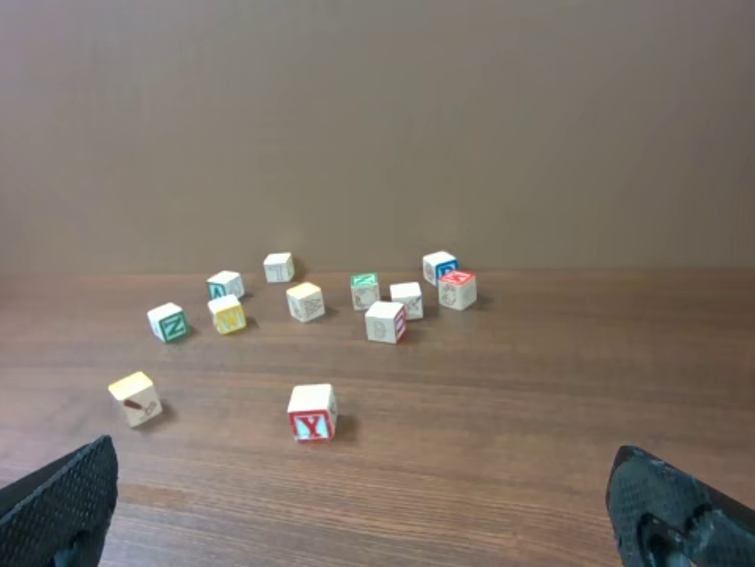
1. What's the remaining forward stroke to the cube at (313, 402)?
0.236 meters
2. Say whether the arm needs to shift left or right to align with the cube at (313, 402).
Left
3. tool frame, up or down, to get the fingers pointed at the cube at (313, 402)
Down
